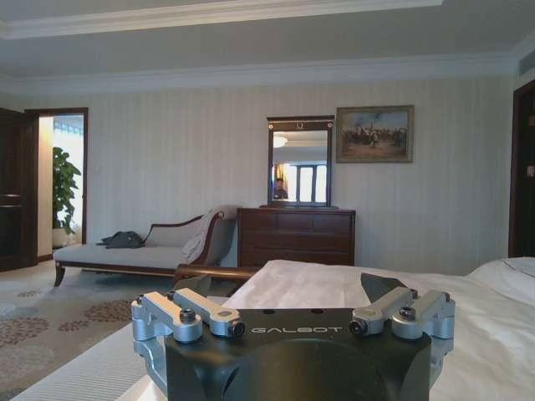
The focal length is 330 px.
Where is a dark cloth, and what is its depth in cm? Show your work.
Location: (123, 238)
Endpoints: (101, 240), (141, 239)
Size in pixels = sqrt((141 - 101)^2 + (240 - 239)^2) = 40 px
Physical size ≈ 44.1 cm
Depth = focal length * physical size / size in pixels = 330 * 44.1 / 40 = 363.8 cm
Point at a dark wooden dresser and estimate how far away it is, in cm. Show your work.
Location: (318, 236)
Endpoints: (238, 237), (354, 237)
Size in pixels = 354 - 238 = 116 px
Physical size ≈ 107.4 cm
Depth = focal length * physical size / size in pixels = 330 * 107.4 / 116 = 305.5 cm
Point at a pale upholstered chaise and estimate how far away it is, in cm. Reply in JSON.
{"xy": [197, 241], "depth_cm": 306.5}
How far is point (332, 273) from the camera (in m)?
1.445
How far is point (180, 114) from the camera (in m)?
3.687
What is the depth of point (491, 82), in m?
3.164
